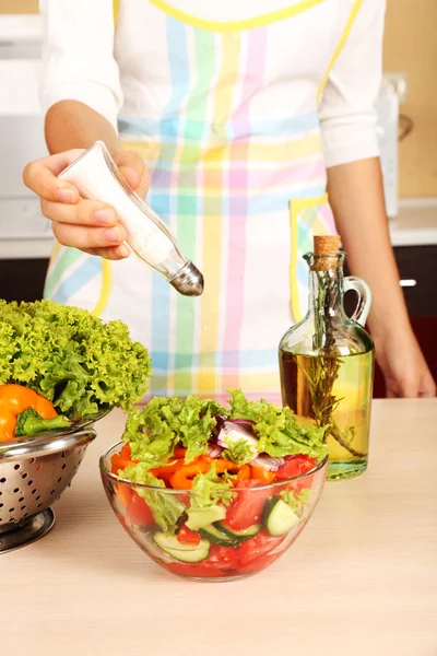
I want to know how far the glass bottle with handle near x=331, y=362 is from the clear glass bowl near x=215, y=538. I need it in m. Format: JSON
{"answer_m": 0.29}

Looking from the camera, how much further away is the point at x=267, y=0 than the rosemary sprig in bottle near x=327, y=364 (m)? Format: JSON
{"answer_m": 0.39}

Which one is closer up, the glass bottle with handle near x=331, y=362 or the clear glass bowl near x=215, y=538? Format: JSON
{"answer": "clear glass bowl"}

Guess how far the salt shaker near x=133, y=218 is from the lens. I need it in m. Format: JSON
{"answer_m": 1.24}

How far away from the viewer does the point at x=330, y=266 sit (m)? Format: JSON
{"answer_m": 1.27}

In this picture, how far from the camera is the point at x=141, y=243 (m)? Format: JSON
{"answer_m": 1.25}

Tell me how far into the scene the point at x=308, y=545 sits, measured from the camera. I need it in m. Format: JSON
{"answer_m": 1.15}

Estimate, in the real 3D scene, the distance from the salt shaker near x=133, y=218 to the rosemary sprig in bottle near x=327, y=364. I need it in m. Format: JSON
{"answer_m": 0.21}

